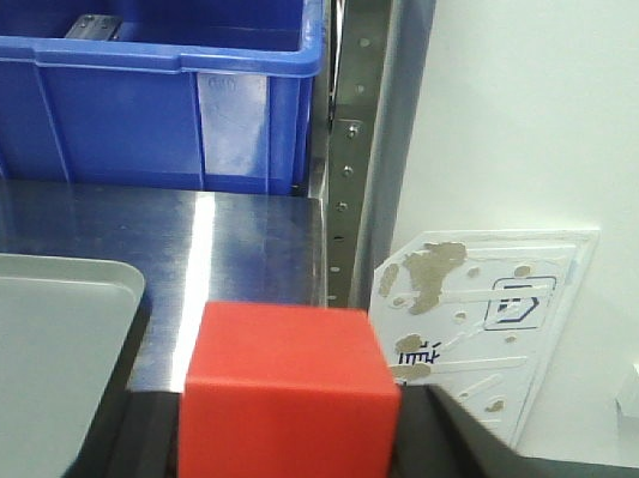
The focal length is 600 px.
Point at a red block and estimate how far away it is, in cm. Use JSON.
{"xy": [291, 400], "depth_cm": 8.9}
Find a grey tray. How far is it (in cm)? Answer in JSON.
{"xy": [8, 340], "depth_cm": 40.9}
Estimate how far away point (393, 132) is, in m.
0.814
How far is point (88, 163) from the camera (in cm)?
59.0
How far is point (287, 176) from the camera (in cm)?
58.6
